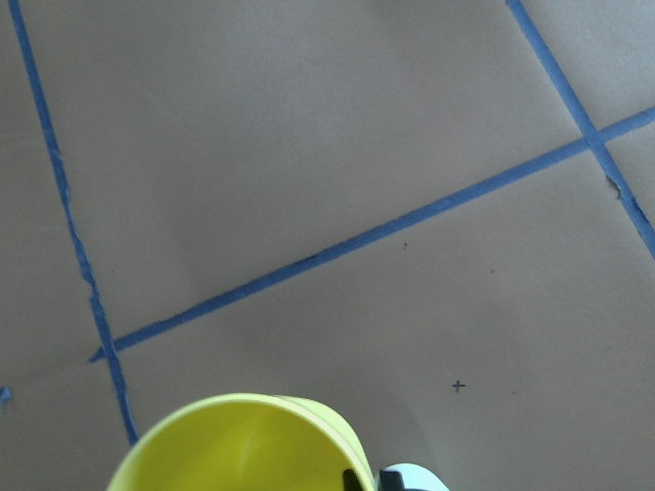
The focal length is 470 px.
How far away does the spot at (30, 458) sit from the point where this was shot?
The depth is 364 mm.
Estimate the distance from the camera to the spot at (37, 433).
Close to 366 mm.
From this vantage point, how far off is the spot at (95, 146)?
The depth is 404 mm.
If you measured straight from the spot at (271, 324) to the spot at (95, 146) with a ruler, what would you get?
approx 218 mm
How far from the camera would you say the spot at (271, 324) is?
358 mm from the camera.
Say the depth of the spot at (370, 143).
I'd say 373 mm.
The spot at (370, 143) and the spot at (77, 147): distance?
Just about 252 mm.
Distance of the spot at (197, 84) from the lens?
Estimated at 402 mm.
